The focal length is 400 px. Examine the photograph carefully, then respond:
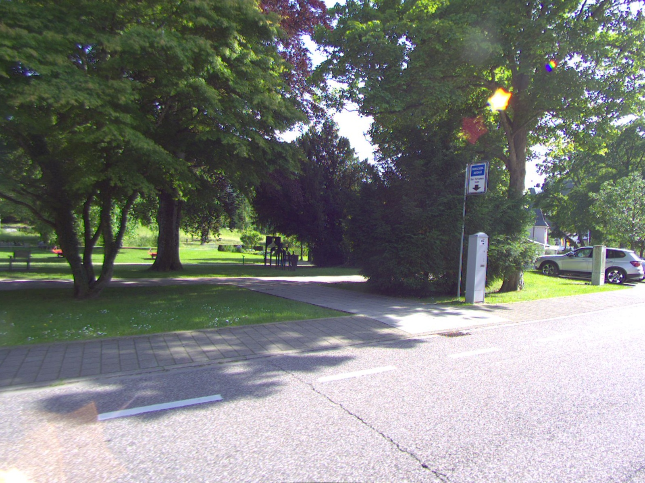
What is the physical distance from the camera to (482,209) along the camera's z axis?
35.7 feet

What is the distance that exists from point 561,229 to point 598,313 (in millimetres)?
59781

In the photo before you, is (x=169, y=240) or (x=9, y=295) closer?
(x=9, y=295)

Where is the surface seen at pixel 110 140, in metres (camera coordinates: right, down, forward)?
(-4.01, -1.83, 7.55)

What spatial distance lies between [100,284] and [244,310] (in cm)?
500

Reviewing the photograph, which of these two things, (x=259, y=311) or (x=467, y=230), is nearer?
(x=259, y=311)

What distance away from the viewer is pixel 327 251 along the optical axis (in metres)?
31.7

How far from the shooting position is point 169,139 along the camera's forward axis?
8.92 metres

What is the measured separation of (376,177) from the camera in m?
12.6

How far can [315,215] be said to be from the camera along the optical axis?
101ft

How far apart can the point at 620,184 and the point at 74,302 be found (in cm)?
3033

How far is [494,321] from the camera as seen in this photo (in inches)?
308

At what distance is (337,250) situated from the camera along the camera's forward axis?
32195 mm

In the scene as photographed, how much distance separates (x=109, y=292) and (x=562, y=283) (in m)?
15.8

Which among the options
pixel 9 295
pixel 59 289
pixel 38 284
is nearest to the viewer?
pixel 9 295

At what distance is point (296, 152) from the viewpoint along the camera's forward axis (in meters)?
10.3

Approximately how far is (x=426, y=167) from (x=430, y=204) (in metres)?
1.13

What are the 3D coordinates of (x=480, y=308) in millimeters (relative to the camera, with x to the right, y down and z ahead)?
(3634, 1477, 9095)

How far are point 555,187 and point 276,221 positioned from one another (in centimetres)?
4821

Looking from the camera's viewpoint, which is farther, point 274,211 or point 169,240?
point 274,211

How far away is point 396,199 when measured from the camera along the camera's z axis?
11.4 m

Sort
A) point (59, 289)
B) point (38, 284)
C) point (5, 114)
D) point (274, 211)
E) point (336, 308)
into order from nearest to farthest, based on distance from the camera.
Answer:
1. point (5, 114)
2. point (336, 308)
3. point (59, 289)
4. point (38, 284)
5. point (274, 211)

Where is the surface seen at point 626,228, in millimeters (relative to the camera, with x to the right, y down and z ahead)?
(20145, -860, 26104)
